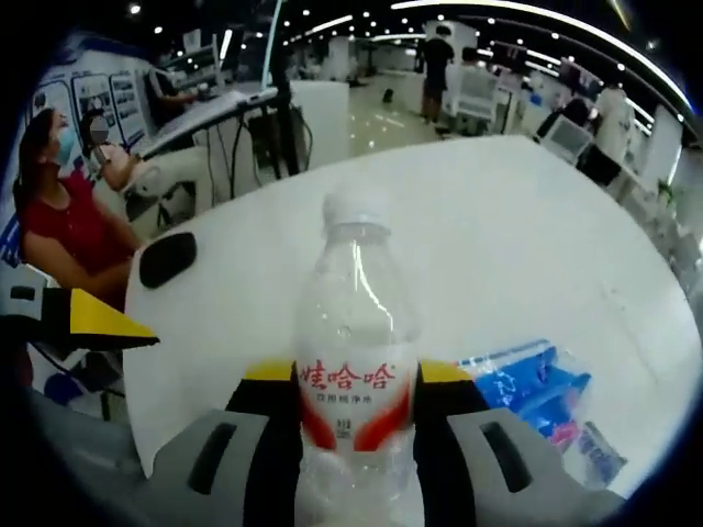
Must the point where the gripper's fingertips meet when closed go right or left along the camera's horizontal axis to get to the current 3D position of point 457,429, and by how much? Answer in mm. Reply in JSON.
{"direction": "right", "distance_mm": 19}

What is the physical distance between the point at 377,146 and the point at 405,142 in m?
0.390

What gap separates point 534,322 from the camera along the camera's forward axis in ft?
0.578

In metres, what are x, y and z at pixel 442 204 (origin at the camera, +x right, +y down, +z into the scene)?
(0.118, -0.075, 0.300)

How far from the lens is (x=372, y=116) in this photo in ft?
10.707

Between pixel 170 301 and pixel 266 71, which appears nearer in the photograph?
pixel 170 301

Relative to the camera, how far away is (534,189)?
13.85 inches

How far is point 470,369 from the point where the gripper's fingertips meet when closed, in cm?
9.1

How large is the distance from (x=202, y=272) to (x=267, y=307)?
104mm

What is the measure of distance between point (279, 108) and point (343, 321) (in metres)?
0.613

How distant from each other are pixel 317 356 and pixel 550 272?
289 millimetres

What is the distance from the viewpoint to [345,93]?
143.7cm

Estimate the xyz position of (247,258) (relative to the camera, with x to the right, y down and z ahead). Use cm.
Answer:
(-12.1, -0.1, 24.1)

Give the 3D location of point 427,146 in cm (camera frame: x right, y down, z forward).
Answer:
(15.5, -24.5, 44.9)

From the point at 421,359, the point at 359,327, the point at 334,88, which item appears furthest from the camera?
the point at 334,88

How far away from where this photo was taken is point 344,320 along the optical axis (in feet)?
0.296

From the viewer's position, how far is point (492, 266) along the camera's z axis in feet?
0.740

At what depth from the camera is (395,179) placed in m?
0.346

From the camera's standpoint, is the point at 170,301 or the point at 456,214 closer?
the point at 170,301

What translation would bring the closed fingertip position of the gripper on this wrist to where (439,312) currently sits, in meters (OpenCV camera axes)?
(0.062, -0.008, 0.065)

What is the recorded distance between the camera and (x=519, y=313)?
0.605ft

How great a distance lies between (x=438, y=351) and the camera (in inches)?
6.65

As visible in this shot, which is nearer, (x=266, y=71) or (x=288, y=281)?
(x=288, y=281)

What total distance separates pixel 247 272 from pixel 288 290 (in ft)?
0.180

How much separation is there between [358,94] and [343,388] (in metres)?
5.682

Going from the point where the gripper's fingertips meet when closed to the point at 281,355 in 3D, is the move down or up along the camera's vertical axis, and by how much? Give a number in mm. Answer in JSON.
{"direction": "down", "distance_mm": 22}

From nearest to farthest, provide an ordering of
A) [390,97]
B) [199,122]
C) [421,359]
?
1. [421,359]
2. [199,122]
3. [390,97]
